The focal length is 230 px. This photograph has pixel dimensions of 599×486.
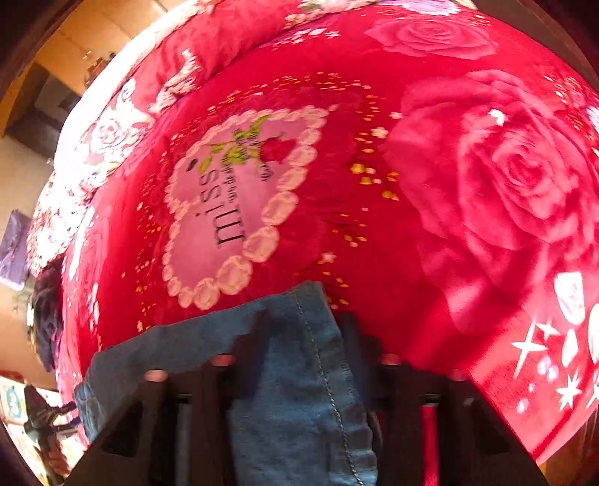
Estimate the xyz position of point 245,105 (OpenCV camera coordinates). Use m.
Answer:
(-0.078, -0.198, 0.245)

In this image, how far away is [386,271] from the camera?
130mm

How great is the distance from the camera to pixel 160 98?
33.0 cm

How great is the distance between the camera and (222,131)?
24.4 cm

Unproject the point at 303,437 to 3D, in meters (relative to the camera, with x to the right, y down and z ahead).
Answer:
(-0.001, 0.099, 0.098)

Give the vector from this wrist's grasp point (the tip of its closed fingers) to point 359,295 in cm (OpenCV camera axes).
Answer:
(3.1, -1.4, 0.2)

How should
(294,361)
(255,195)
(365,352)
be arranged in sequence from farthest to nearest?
(255,195)
(294,361)
(365,352)

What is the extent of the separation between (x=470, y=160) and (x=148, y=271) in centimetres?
32.9

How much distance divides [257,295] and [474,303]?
141 mm

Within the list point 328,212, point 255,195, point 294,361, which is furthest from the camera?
point 255,195

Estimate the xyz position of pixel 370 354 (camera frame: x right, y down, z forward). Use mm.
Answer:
(25, 37, 80)

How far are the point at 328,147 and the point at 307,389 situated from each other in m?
0.172

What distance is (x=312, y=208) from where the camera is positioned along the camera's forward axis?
6.30 inches

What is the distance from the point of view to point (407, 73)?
0.171 m

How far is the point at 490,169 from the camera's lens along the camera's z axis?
118 mm

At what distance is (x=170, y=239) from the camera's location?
21.7 cm

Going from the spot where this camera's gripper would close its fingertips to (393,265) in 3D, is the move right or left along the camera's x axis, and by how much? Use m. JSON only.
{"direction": "right", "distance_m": 0.051}

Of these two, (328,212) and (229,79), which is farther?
(229,79)

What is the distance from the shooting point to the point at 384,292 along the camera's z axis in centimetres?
12.7

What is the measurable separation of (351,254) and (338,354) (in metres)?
0.061

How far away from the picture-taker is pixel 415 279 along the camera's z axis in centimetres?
12.2

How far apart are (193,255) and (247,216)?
64mm

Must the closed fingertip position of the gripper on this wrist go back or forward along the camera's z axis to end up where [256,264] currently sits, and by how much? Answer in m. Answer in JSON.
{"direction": "forward", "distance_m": 0.035}

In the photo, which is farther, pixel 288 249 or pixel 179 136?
pixel 179 136

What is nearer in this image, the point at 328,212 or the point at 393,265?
the point at 393,265

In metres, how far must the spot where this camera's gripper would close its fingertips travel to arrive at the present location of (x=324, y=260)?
0.040

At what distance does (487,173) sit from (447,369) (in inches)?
5.29
